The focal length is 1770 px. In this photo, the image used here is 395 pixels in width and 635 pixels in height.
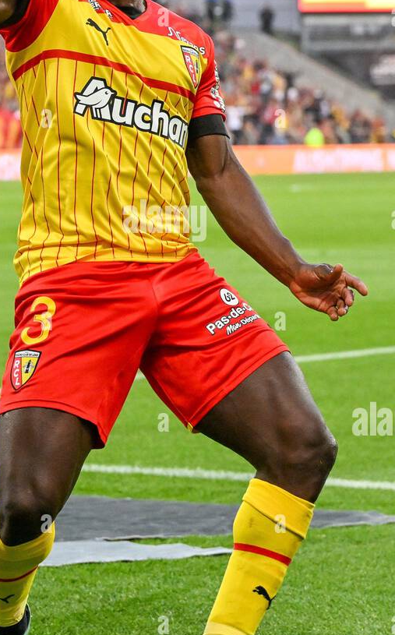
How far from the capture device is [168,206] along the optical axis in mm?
4906

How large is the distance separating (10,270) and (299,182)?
20537 millimetres

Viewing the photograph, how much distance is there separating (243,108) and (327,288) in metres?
46.0

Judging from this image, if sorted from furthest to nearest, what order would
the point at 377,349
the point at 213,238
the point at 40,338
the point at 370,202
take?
the point at 370,202, the point at 213,238, the point at 377,349, the point at 40,338

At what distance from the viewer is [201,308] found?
4.84 meters

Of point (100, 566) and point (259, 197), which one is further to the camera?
point (100, 566)

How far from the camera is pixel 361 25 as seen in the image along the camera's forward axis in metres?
61.3

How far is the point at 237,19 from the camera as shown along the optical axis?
65.5 m

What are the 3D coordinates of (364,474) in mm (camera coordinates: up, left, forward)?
(-721, -768, 8186)

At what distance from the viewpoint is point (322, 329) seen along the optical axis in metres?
13.8

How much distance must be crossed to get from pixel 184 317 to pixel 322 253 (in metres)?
15.0

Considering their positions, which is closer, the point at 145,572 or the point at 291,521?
the point at 291,521

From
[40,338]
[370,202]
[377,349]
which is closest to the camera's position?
[40,338]

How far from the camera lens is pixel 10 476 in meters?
4.55

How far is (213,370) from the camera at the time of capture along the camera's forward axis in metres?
4.78

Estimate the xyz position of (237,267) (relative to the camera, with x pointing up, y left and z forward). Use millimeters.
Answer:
(527, -420, 18645)

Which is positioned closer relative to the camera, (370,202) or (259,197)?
(259,197)

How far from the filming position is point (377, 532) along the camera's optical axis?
682 cm

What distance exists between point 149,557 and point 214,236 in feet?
57.7

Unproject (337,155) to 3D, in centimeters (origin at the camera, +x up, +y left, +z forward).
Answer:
(422, -365, 4593)

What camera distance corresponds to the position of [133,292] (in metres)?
4.74

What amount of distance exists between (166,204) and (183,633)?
137 centimetres

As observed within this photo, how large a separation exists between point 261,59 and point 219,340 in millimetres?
55081
